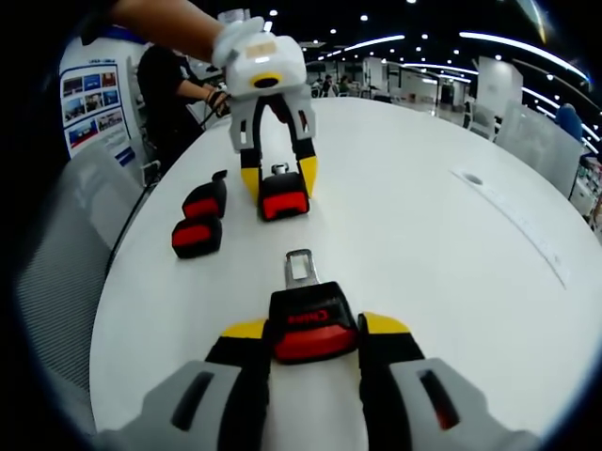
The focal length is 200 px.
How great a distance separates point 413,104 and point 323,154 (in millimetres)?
6033

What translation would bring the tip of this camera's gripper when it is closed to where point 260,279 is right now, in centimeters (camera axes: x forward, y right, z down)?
(3.1, -4.4, -2.0)

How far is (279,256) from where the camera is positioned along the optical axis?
0.173 meters

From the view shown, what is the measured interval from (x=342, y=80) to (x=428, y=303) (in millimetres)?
6448

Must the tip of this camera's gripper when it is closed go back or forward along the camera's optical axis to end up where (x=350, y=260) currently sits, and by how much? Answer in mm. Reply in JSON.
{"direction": "forward", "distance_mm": 38}

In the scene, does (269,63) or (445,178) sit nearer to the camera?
(269,63)

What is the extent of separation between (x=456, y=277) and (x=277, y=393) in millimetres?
166

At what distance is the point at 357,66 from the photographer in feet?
14.356

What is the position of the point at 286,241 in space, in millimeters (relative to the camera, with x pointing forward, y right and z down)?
(188, -21, 11)

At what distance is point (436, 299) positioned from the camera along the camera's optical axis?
125 millimetres

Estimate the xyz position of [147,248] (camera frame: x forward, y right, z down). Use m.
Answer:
(0.195, -0.213, 0.025)

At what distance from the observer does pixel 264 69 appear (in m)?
0.122

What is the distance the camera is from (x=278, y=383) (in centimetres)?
9.4

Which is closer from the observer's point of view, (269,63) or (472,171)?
(269,63)

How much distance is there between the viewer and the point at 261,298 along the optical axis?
0.143m

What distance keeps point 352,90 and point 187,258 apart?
19.902 ft

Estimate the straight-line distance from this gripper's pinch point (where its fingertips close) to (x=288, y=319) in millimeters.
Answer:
30

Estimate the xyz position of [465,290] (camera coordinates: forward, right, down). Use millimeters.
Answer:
(124, 133, 52)

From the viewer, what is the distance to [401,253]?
164mm

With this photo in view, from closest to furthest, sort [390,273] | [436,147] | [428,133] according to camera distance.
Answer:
[390,273]
[436,147]
[428,133]

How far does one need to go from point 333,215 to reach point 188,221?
155 millimetres

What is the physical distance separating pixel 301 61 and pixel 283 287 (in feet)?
0.637

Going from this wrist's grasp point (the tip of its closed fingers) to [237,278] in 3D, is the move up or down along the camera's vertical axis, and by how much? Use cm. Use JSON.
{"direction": "up", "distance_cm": 2.0}

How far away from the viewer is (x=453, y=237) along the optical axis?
17.0cm

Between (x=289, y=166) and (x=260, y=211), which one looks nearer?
(x=260, y=211)

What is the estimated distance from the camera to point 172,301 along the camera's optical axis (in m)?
0.140

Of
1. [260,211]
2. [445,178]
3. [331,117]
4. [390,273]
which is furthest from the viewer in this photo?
[331,117]
